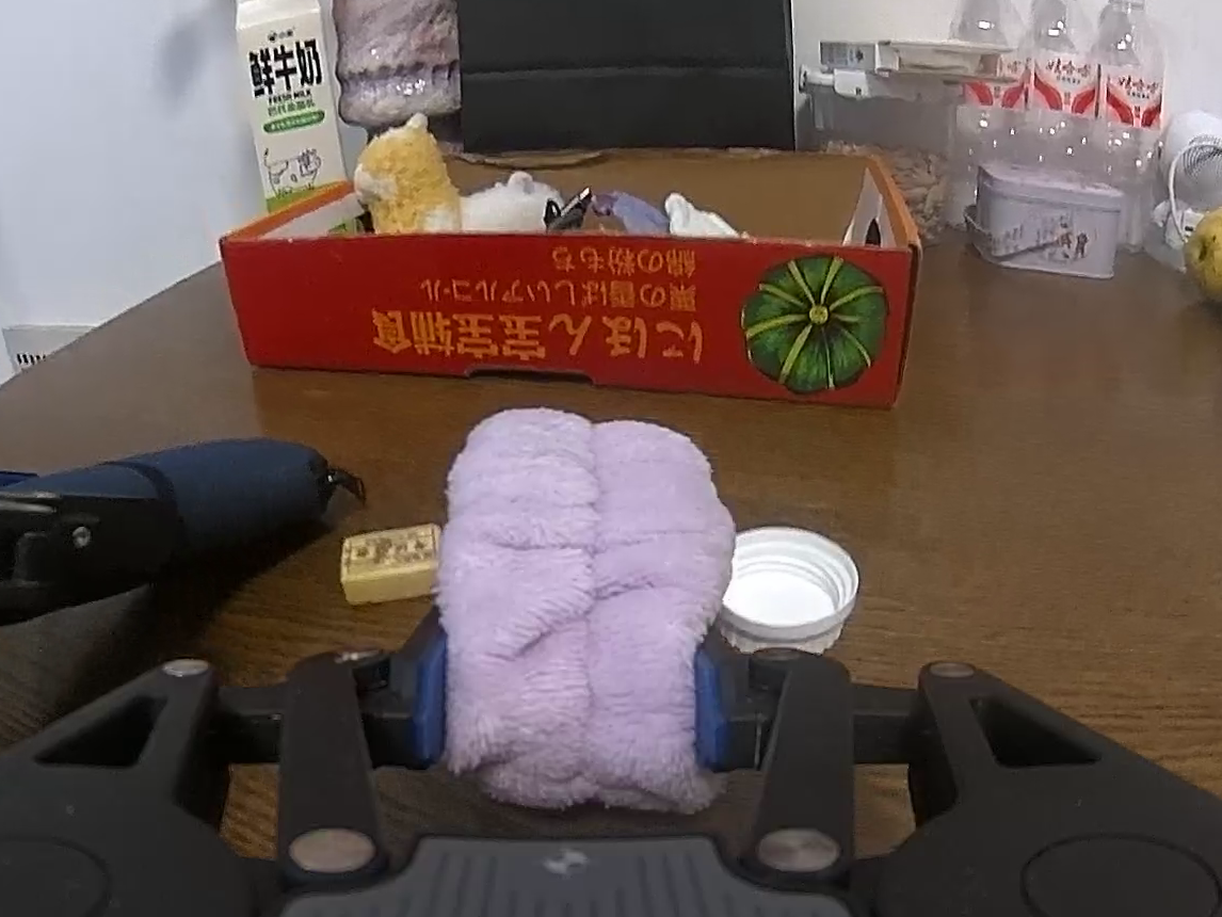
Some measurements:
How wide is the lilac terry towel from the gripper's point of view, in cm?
4

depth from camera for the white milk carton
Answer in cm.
54

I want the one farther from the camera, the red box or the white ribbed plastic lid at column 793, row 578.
red box

